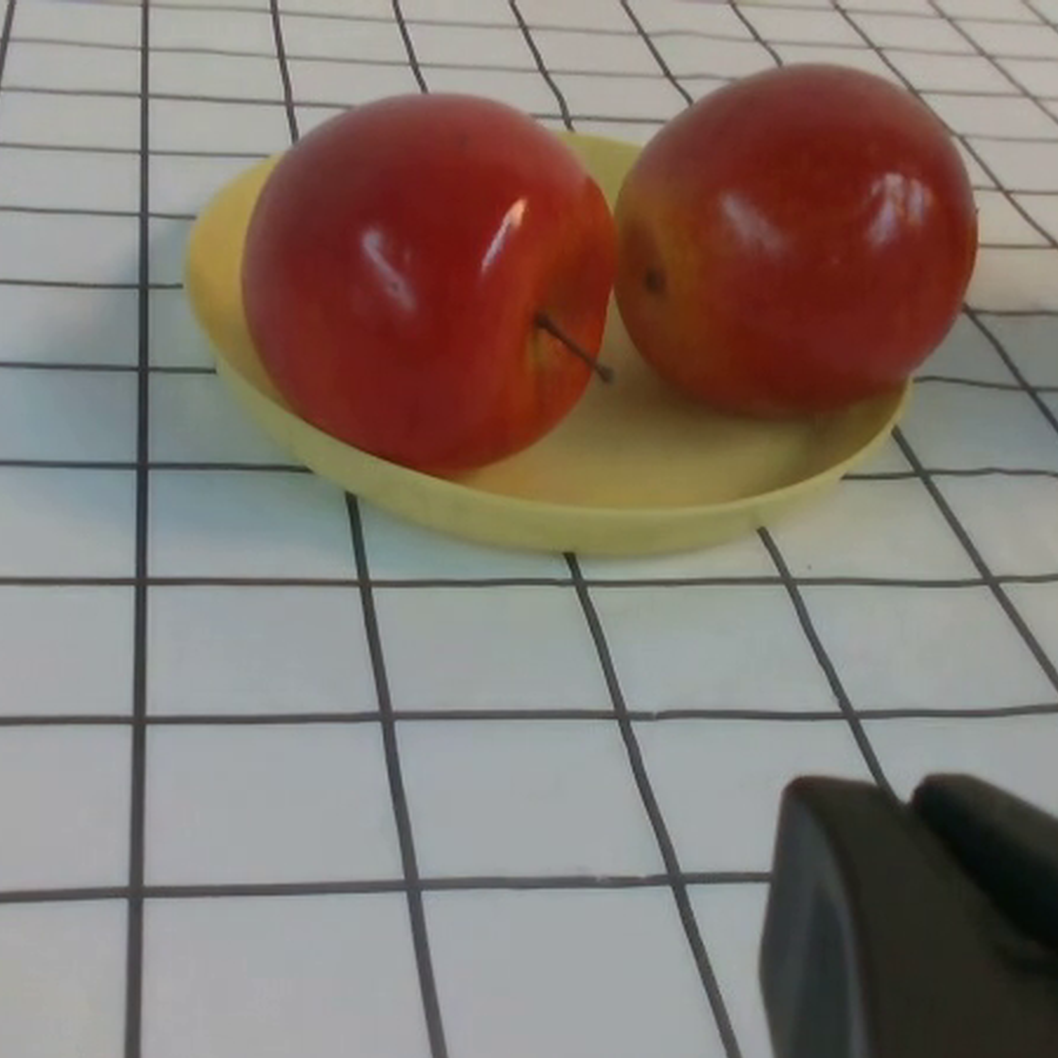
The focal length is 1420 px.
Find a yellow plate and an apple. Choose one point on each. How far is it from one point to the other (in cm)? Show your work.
Yellow plate: pixel (645, 471), depth ≈ 34.6 cm
Apple: pixel (431, 224), depth ≈ 28.7 cm
Difference in the image plane ≈ 7.1 cm
Depth difference = 34.6 − 28.7 = 5.9 cm
Distance = √(difference in the image plane² + depth difference²) = √(7.1² + 5.9²) = 9.2 cm
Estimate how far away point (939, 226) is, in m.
0.312
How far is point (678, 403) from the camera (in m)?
0.368
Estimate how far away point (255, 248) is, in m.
0.309
